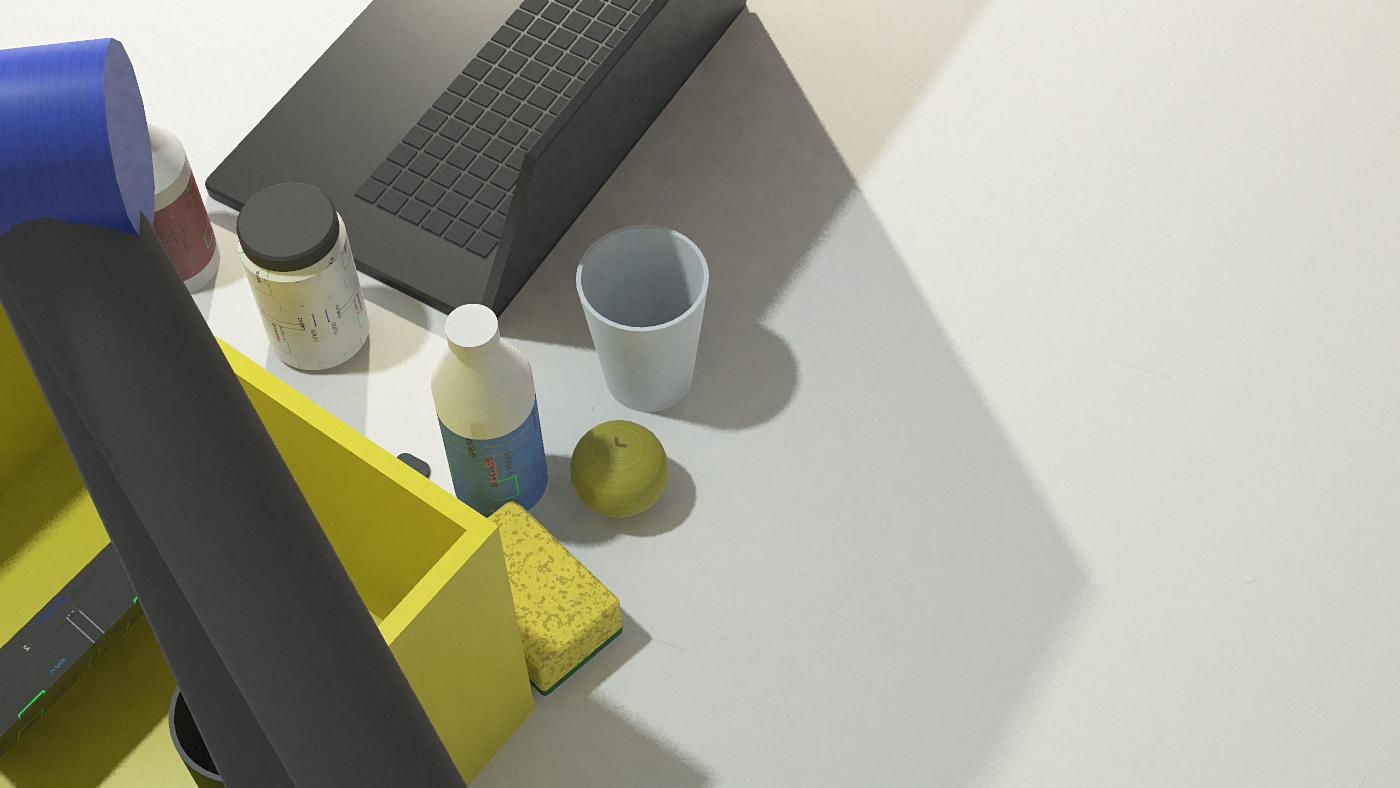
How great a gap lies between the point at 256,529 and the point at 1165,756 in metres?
0.773

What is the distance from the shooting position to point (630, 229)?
1256 millimetres

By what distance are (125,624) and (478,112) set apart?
46.0cm

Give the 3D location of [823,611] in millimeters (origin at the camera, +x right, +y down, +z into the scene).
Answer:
(76, 134, 1228)

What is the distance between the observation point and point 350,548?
116.1 cm

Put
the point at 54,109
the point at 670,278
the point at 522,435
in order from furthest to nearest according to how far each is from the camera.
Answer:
1. the point at 670,278
2. the point at 522,435
3. the point at 54,109

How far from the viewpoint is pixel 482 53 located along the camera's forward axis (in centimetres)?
147.1

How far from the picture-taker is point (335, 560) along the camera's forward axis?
1.798 feet

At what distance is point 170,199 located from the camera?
1.294 m

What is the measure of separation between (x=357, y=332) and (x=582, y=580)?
252mm

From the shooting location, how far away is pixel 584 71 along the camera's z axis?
1.460m

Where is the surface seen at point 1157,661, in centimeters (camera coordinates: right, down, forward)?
(27.7, 16.2, 120.6)

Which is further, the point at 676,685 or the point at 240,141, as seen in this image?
the point at 240,141

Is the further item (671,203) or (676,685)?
(671,203)

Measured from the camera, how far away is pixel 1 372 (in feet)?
3.991

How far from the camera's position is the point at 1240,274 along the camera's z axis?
1365 millimetres

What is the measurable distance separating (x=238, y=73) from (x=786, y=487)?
1.766 feet
